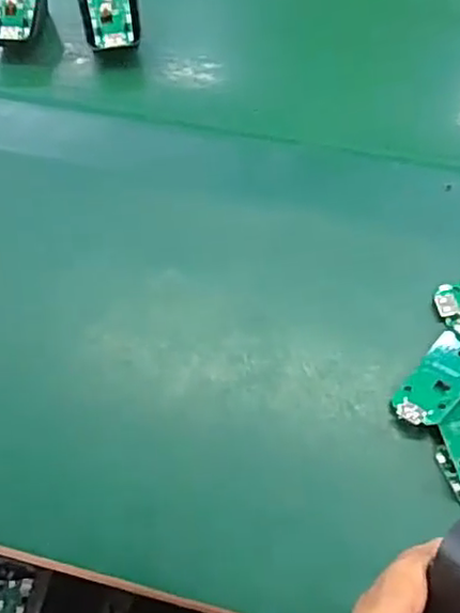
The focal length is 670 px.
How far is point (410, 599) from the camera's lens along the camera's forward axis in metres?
0.217

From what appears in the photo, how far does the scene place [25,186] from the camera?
445 mm

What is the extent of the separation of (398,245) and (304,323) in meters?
0.080

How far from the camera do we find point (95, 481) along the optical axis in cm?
36.6

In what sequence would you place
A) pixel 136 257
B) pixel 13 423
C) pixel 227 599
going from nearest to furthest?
pixel 227 599, pixel 13 423, pixel 136 257

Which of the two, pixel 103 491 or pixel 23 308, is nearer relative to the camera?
pixel 103 491

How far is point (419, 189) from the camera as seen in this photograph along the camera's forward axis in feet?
1.449

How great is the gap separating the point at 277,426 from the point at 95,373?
11.3cm

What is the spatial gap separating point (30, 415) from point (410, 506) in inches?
8.52

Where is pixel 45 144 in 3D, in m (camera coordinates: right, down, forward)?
(-0.130, -0.114, 0.464)

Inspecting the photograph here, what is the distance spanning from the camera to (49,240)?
1.414 feet

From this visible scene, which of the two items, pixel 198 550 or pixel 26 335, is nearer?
pixel 198 550

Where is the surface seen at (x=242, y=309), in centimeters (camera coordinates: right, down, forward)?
(0.7, 0.2, 40.6)

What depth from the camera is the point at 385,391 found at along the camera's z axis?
0.377m

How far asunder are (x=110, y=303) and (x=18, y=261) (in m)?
0.068

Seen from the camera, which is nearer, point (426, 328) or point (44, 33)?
point (426, 328)

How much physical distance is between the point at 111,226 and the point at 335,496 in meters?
0.219

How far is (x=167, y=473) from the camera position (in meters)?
0.362

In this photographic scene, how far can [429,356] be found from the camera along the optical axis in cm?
38.5

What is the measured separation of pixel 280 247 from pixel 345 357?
0.271 feet

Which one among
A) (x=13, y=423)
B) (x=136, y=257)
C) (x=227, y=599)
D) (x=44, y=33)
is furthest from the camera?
(x=44, y=33)

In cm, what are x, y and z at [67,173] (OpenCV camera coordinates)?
(-11.1, -9.1, 45.1)

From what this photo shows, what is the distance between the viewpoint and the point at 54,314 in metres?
0.409
